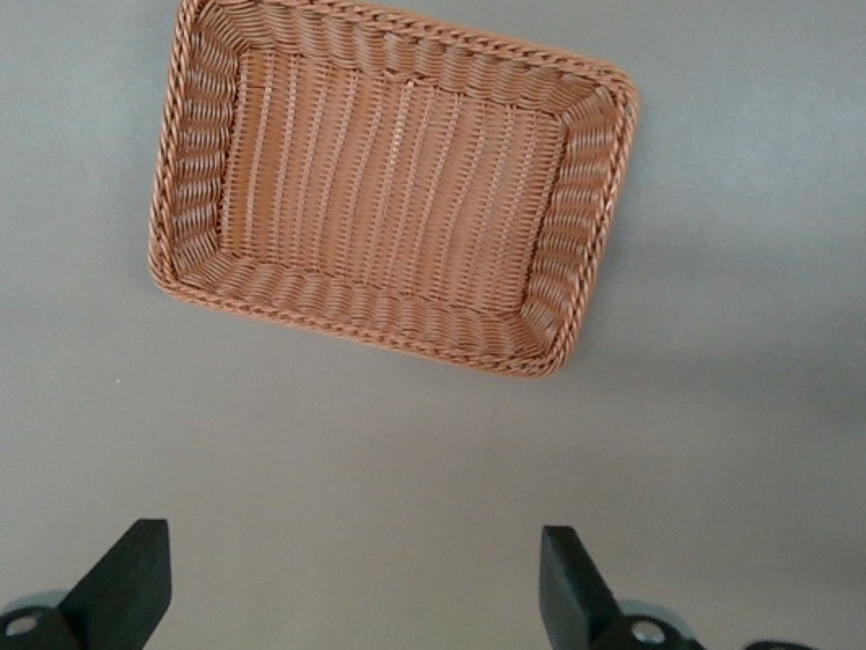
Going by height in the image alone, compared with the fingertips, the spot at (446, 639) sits lower.
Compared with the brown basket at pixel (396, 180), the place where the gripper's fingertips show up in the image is lower.
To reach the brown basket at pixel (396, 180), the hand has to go right.
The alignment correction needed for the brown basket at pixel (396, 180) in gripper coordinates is 1 centimeter right and 15 centimeters up.
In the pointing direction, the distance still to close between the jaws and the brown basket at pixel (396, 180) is 38 centimeters.
